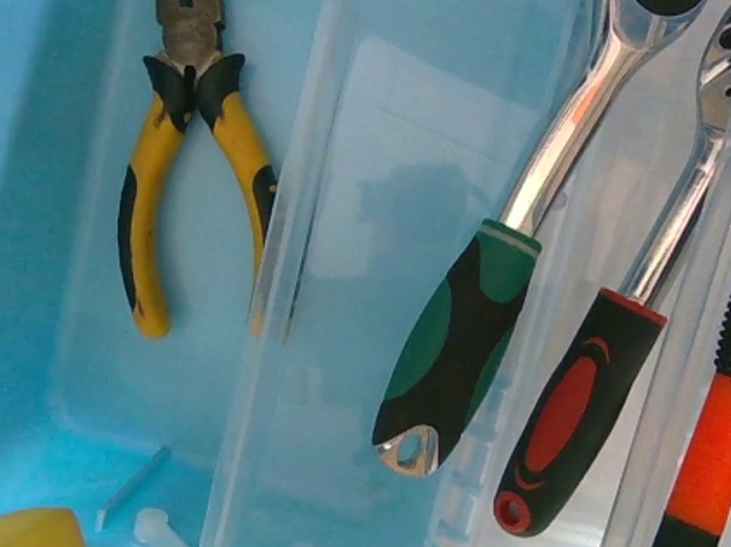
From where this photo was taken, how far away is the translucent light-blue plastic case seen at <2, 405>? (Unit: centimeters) 23.0 centimetres
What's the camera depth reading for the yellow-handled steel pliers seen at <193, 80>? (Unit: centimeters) 23.5 centimetres
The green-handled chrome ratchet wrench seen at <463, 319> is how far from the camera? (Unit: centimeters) 15.8 centimetres
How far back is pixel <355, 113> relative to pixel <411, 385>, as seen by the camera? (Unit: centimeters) 8.0 centimetres
